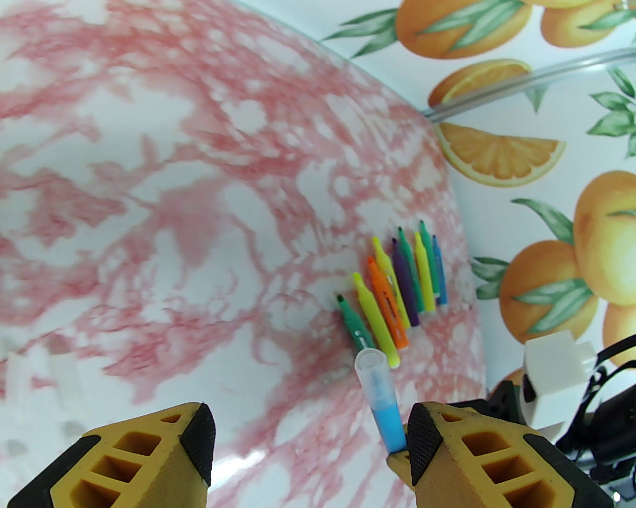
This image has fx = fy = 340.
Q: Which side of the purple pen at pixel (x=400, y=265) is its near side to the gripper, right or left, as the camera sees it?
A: left
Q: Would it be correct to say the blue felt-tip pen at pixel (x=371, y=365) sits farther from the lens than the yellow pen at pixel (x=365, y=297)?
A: no
